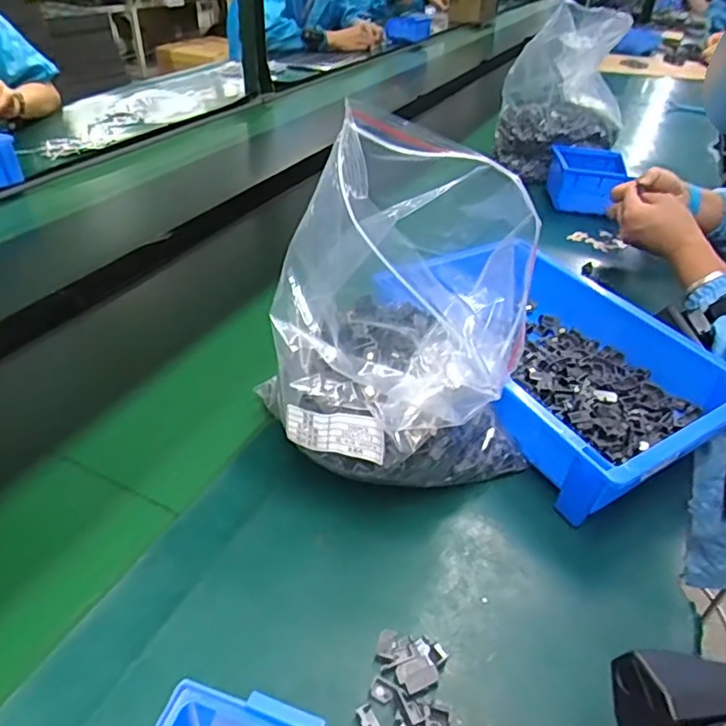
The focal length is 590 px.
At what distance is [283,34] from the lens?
186.9cm

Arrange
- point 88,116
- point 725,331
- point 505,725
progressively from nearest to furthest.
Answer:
point 505,725, point 725,331, point 88,116

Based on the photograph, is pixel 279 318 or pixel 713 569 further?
pixel 713 569

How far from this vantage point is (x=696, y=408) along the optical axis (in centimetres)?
54.3

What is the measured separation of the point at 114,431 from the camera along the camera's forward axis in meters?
0.504

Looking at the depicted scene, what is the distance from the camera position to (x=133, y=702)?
339 mm

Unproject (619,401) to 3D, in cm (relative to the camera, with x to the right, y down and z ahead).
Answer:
(23.7, 3.6, 54.3)

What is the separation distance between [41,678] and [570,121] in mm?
1028

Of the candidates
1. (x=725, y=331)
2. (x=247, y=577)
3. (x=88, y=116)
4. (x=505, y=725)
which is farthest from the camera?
(x=88, y=116)

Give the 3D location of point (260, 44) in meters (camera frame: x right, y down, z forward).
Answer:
(-0.234, -0.730, 1.345)

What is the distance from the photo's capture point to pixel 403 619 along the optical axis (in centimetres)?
38.8

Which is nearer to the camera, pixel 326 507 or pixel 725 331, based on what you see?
pixel 326 507

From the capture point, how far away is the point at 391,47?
2.100 metres

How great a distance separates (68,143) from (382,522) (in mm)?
996

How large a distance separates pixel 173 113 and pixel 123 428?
38.57 inches

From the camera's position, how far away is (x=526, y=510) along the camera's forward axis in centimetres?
47.2

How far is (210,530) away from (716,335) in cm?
53.7

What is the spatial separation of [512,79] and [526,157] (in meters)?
0.140

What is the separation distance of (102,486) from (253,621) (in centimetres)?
17.0

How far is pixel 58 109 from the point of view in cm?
130.3

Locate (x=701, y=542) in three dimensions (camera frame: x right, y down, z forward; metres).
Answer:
(0.440, 0.233, 0.762)

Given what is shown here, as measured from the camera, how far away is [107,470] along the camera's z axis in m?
0.470
